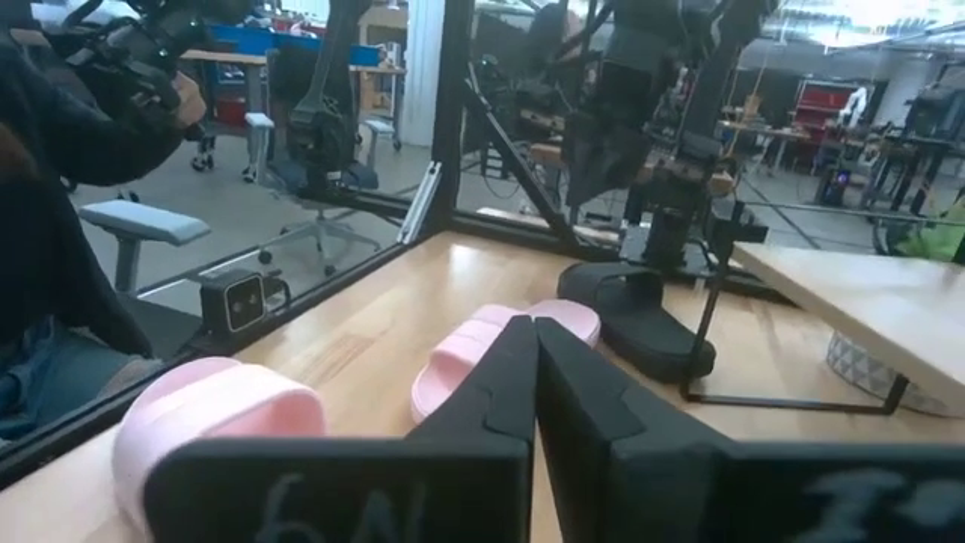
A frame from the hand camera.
If fog creeps into the image from the bottom edge, which of the pink slide at (219,397) or the black slide at (614,287) is swallowed first?
the pink slide
If a scanner swept across the photo starting from its right edge, which would it reach first, the black slide at (614,287) or the pink slide at (219,397)?
the black slide
From the camera's perspective, if the gripper moves sideways to knock the black slide at (614,287) aside, is the gripper side farthest from the black slide at (614,287) its right or left?
left
If a lamp at the camera lit two equally pale objects, which would get more light, the black slide at (614,287) or the pink slide at (219,397)?
the pink slide
Assuming they are the same real size, which would fill less of this camera's frame, the pink slide at (219,397) or the black slide at (614,287)?
the black slide
